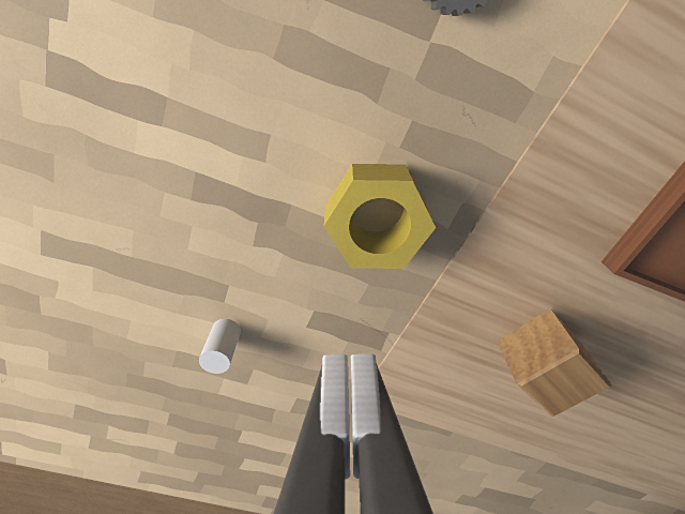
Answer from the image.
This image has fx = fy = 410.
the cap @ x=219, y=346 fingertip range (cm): 10.9
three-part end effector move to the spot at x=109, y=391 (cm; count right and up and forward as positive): (-13.6, -11.0, 9.3)
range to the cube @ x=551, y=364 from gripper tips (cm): 12.3
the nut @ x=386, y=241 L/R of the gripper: right
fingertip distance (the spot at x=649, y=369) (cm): 21.0
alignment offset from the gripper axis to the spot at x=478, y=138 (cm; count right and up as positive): (5.3, 3.5)
